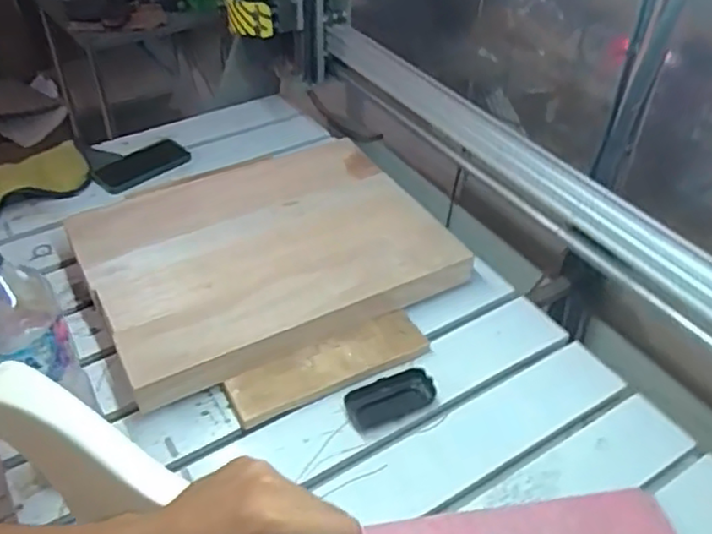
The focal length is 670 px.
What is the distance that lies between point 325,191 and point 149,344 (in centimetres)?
39.3

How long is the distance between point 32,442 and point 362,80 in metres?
0.875

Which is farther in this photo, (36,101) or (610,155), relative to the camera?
(36,101)

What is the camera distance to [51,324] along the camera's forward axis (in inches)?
24.14

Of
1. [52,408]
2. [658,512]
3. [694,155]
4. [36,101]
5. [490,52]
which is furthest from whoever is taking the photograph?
[36,101]

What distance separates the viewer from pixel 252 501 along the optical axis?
0.351 metres

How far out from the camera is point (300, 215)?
1.001 m

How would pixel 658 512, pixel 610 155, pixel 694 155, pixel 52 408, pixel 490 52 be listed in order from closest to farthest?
1. pixel 52 408
2. pixel 658 512
3. pixel 610 155
4. pixel 694 155
5. pixel 490 52

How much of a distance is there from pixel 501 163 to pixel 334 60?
42.1 centimetres

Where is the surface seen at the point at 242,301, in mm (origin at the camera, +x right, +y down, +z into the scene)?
(-143, 43, 853)

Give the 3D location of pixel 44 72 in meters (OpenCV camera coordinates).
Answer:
(-0.996, -0.622, 2.153)

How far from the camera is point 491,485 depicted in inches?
29.51

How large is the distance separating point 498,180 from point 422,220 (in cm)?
15.0

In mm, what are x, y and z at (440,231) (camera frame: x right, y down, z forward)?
(124, -53, 986)

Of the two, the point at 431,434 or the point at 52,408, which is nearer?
the point at 52,408

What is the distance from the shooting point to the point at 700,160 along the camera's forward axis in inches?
43.01

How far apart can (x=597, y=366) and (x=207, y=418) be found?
0.502 meters

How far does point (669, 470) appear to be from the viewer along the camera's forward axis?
0.765 meters

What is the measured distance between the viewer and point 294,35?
1.148 meters

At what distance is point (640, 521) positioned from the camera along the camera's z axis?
2.338 feet

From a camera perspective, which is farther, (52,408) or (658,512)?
(658,512)

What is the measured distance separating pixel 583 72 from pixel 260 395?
0.816m

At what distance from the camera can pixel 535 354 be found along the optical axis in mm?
897
